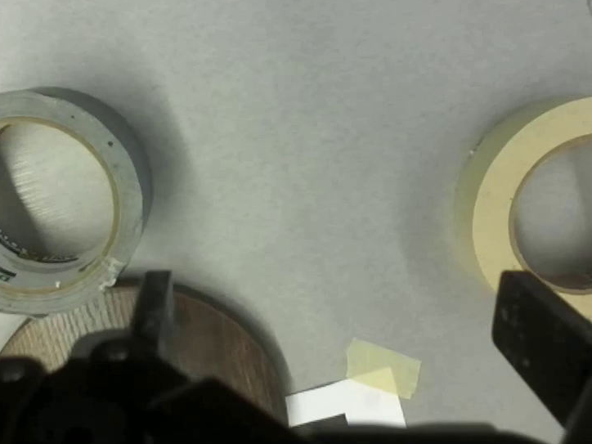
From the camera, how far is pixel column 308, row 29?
About 29.8 cm from the camera.
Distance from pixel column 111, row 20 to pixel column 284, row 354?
Around 20.3 cm, point to point.
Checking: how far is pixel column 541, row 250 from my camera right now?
The depth is 34.7 cm.
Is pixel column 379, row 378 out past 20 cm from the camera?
yes
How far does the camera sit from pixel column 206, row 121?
Roughly 30.4 cm.
